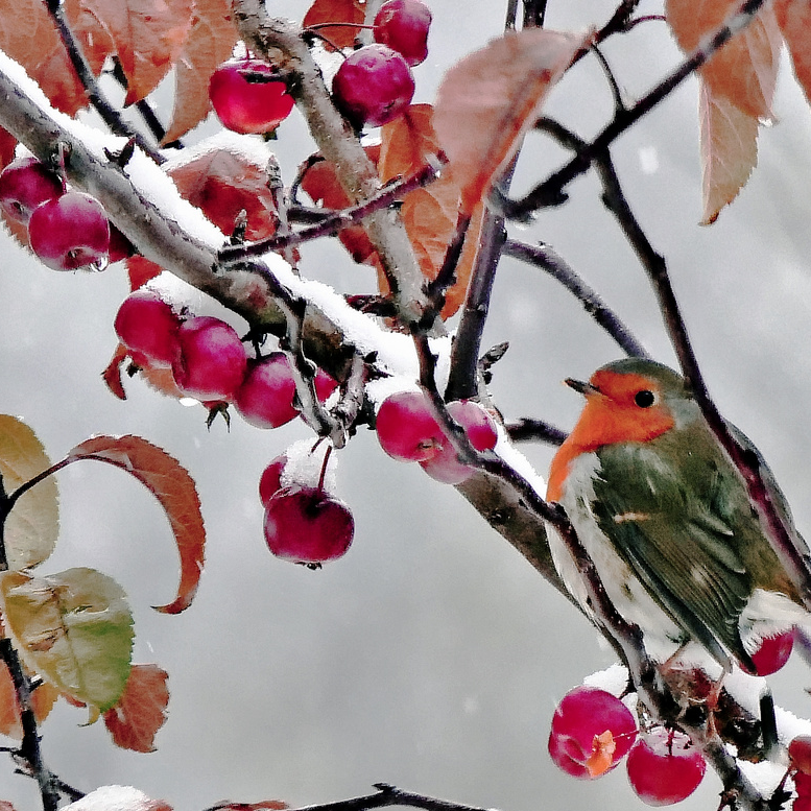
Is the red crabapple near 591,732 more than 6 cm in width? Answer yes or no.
No.
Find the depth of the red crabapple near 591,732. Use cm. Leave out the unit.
44.5
